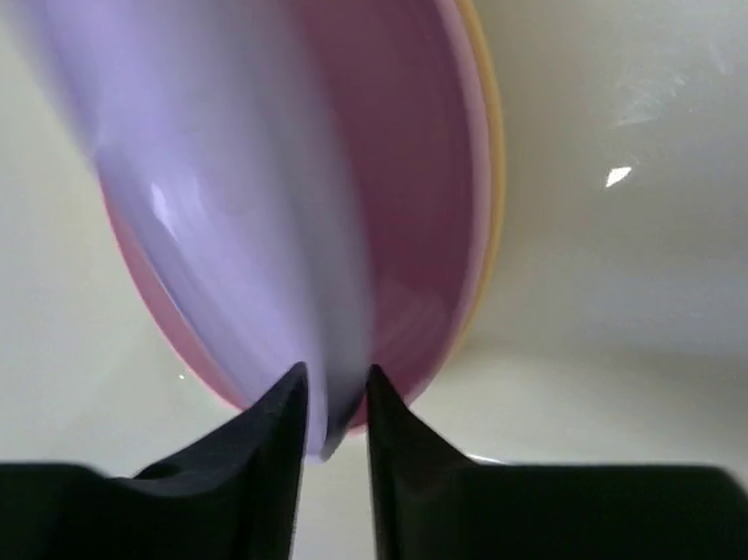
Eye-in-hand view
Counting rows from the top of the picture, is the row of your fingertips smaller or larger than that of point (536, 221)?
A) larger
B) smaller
A) larger
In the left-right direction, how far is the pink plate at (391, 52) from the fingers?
right by 1.5 centimetres
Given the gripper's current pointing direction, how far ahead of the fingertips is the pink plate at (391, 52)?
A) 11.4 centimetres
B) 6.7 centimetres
B) 6.7 centimetres
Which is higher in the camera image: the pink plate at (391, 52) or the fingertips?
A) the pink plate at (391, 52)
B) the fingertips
A) the pink plate at (391, 52)
